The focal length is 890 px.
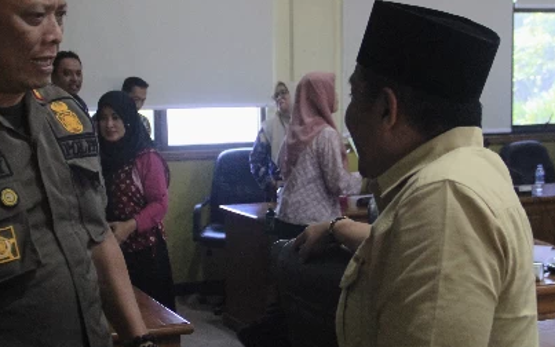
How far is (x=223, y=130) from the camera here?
643 cm

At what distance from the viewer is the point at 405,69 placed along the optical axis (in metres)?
1.20

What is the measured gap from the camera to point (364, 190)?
5428mm

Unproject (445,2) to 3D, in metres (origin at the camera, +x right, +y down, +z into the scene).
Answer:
(1.31, -1.34, 7.01)

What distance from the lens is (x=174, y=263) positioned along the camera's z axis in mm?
6292

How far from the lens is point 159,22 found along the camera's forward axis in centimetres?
600

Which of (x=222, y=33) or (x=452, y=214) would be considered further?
(x=222, y=33)

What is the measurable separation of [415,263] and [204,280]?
17.6 feet

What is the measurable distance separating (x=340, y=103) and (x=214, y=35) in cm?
112

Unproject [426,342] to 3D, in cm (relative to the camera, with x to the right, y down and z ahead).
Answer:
(18, 20, 106)

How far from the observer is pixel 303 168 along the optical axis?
447cm

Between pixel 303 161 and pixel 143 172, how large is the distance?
99cm

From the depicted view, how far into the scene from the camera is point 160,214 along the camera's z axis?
3.79 metres

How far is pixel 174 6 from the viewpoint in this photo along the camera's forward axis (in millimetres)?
6036

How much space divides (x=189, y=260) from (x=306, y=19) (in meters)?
1.93

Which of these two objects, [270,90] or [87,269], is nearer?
[87,269]

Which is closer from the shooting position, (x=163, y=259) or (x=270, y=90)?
(x=163, y=259)

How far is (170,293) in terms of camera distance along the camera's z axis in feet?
12.8

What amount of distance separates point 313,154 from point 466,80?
128 inches

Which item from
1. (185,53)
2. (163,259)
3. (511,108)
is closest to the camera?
(163,259)

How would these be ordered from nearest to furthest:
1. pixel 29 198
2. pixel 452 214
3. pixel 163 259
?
pixel 452 214 < pixel 29 198 < pixel 163 259

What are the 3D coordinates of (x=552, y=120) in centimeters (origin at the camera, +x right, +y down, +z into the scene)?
(233, -45, 758)

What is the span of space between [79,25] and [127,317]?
4411mm
